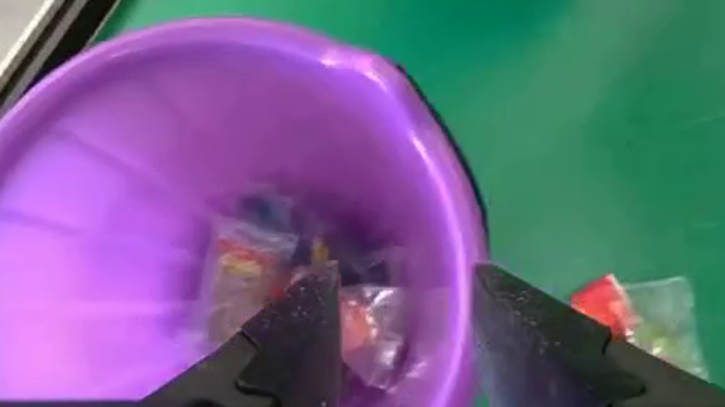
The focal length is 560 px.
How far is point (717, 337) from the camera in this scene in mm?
267

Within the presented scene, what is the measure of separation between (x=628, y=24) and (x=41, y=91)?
28.5 cm

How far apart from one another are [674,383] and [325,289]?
5.1 cm

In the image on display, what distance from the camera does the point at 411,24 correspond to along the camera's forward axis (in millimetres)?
312

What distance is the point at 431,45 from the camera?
308mm

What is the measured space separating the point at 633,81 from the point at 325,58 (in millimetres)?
203

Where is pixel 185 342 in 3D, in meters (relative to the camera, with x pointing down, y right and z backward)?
(0.067, -0.086, -0.269)

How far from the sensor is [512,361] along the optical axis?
0.276 feet

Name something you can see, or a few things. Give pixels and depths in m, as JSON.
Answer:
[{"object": "purple cup", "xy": [199, 219], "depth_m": 0.279}]

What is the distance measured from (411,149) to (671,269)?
185 millimetres

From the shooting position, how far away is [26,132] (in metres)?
0.176

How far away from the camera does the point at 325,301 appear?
0.087 metres

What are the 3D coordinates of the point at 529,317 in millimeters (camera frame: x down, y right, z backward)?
(16, 24, -81)

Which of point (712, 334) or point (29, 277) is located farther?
point (712, 334)

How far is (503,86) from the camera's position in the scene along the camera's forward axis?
11.82 inches

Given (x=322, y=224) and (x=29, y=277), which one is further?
(x=322, y=224)

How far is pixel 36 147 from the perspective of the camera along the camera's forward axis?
7.11 inches
